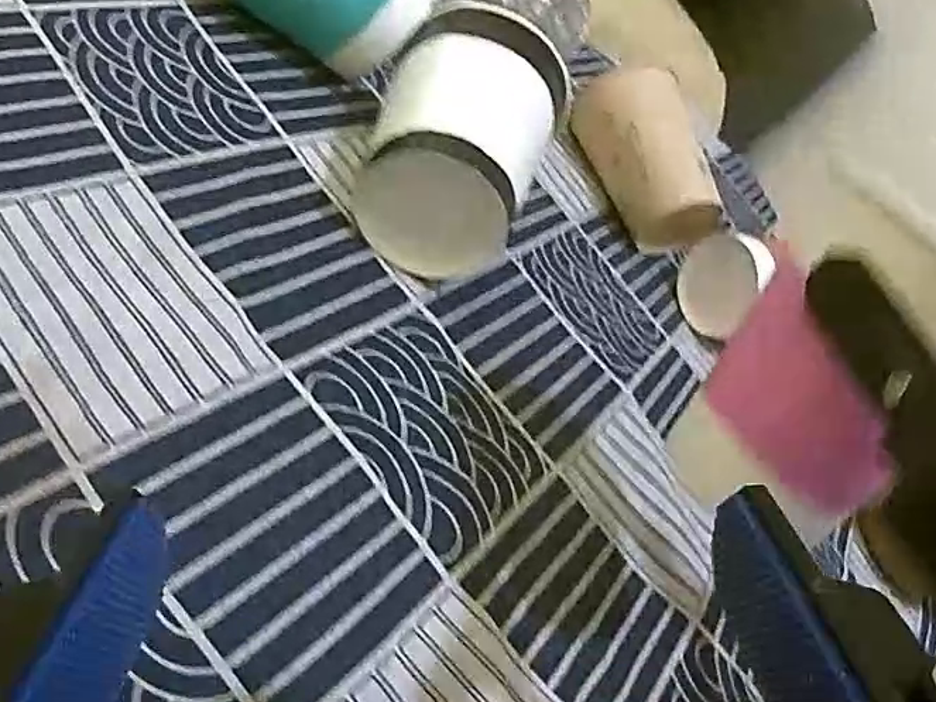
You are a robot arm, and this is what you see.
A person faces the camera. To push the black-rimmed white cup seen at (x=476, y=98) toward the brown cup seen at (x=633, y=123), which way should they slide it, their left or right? left
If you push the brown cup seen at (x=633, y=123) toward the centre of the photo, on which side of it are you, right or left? right
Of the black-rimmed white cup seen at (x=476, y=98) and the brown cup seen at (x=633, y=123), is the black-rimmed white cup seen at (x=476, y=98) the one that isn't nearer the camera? no
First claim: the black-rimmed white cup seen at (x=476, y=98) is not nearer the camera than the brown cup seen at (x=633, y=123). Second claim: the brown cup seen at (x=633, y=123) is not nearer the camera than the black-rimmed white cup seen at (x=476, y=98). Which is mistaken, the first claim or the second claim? the first claim
